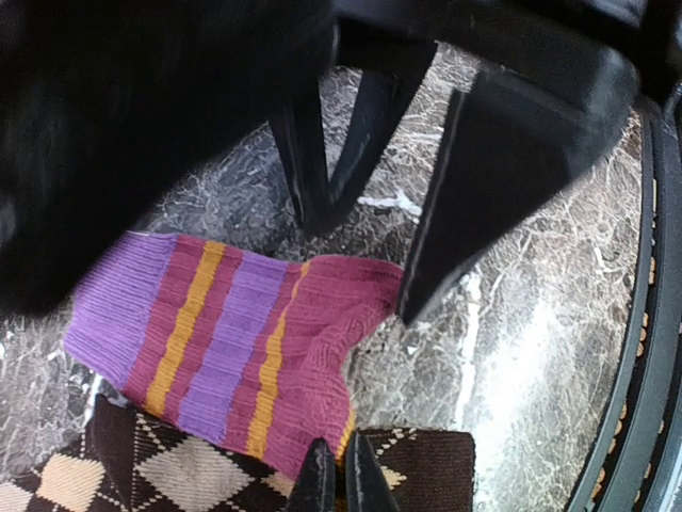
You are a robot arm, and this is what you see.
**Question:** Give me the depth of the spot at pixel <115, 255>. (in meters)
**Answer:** 0.158 m

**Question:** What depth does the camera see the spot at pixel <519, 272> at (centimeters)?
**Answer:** 15.9 cm

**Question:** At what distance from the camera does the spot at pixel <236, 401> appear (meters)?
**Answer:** 0.135 m

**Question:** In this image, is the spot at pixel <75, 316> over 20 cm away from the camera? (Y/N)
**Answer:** N

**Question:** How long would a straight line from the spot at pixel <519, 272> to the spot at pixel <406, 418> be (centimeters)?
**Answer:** 8.6 cm

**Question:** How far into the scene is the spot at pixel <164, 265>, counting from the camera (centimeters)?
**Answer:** 16.0 cm

